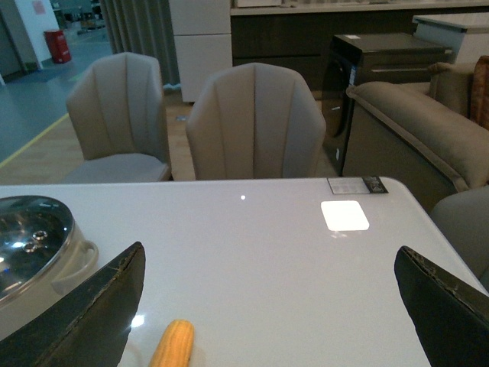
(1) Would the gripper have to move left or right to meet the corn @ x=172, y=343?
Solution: left
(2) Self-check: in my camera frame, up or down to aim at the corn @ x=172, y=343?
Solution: down
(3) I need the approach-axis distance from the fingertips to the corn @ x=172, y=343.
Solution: 156 millimetres
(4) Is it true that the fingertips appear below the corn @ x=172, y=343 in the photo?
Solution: no
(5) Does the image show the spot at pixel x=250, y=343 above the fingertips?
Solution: no
